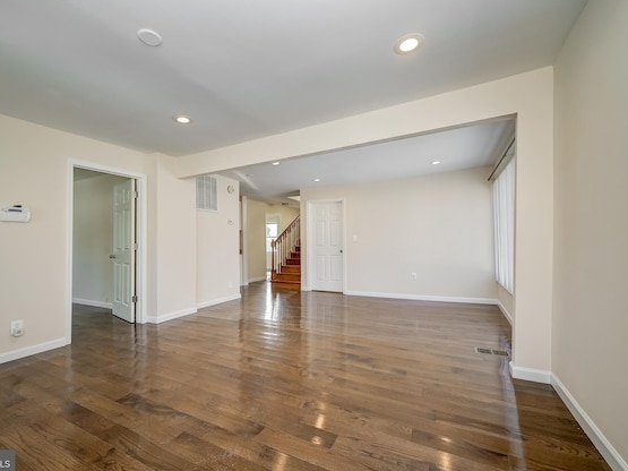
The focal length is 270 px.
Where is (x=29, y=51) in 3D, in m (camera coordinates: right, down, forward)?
(-1.90, -1.23, 1.71)

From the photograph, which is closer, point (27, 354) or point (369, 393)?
point (369, 393)

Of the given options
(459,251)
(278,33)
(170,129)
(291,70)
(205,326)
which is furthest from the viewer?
(459,251)

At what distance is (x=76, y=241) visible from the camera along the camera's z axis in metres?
5.12

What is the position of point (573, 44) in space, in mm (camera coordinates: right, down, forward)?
(1657, -1227, 1852)

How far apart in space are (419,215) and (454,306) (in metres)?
1.79

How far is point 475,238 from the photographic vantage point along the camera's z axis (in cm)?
517

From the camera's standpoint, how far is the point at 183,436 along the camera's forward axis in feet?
5.34

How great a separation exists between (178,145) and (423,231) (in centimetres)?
460

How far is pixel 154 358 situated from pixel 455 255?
509 cm

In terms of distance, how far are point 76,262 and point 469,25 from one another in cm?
682

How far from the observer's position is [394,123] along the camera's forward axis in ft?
8.81

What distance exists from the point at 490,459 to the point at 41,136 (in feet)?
15.7

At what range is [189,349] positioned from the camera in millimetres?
2966

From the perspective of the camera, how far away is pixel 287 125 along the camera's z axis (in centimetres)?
303

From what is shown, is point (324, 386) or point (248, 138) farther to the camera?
point (248, 138)

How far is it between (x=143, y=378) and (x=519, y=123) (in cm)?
382

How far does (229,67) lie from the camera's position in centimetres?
200

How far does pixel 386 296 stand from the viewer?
5839 millimetres

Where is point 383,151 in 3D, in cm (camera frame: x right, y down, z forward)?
(96, -120, 393)

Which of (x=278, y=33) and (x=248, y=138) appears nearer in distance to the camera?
(x=278, y=33)

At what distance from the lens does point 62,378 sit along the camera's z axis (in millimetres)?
2288

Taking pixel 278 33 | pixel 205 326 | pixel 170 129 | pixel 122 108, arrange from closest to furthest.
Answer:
pixel 278 33 → pixel 122 108 → pixel 170 129 → pixel 205 326
